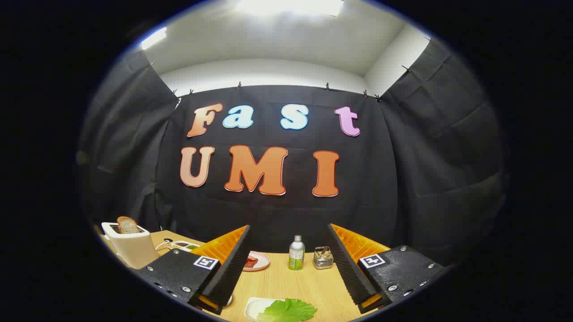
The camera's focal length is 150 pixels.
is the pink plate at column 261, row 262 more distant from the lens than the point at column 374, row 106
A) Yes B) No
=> B
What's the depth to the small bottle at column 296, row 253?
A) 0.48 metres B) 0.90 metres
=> A
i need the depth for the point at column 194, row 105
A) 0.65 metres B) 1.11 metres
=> B
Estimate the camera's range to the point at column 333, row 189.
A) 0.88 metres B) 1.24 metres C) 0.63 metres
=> A
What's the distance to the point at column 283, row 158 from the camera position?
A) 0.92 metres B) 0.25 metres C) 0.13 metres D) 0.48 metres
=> A
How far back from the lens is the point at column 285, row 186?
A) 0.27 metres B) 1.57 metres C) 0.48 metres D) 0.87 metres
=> D
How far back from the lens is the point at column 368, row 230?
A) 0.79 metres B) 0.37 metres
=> A
